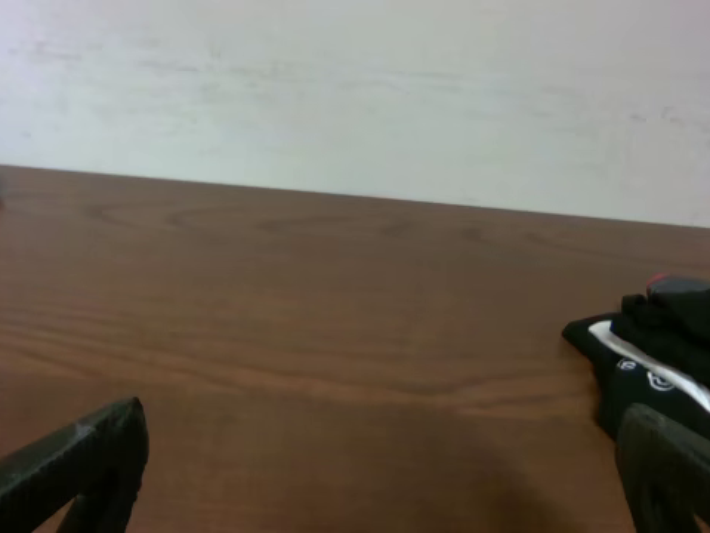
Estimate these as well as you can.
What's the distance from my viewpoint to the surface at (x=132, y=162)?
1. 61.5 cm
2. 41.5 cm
1
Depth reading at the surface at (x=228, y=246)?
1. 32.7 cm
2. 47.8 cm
2
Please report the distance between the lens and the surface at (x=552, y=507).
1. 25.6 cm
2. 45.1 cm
1
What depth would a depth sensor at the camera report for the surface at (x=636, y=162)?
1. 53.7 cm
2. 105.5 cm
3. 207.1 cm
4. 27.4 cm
1
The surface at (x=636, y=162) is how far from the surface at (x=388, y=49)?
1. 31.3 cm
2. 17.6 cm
1
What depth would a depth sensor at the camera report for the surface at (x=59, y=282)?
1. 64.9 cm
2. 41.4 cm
2
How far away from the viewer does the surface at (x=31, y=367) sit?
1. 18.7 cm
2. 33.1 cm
2
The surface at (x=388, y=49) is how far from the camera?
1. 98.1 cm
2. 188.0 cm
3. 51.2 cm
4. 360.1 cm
3
